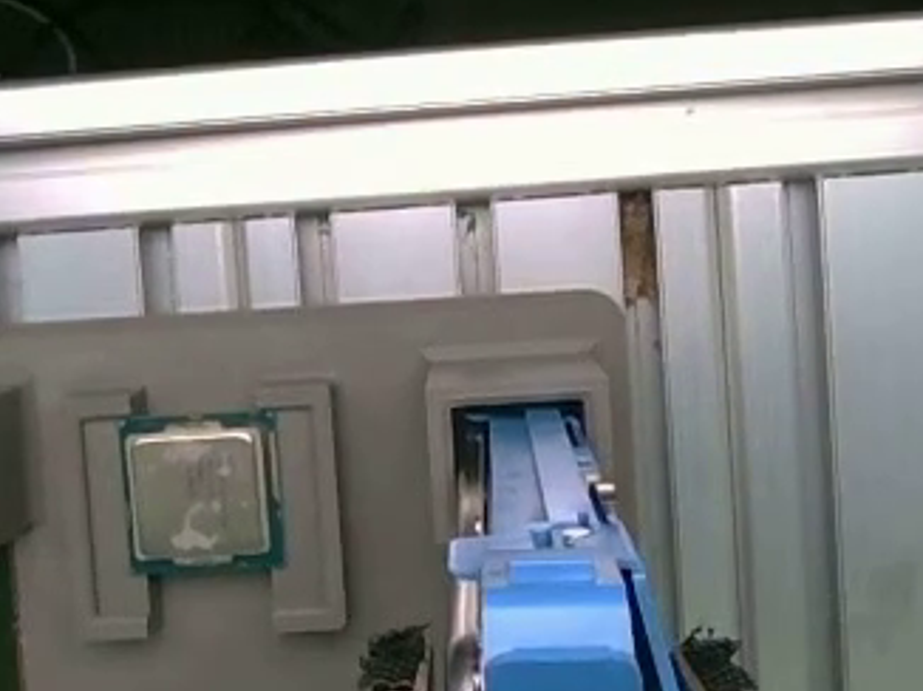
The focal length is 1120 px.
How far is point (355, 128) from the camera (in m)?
0.278
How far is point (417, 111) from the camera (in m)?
0.276
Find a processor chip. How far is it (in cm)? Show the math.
Position in the image: (199, 468)
Opposite edges: (197, 417), (205, 567)
Size in the image = √((205 - 197)² + (567 - 417)²) = 150 px
Real size ≈ 3.6 cm
Depth = focal length · real size / size in the image = 1120 · 3.6 / 150 = 26.9 cm
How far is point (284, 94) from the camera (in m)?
0.277
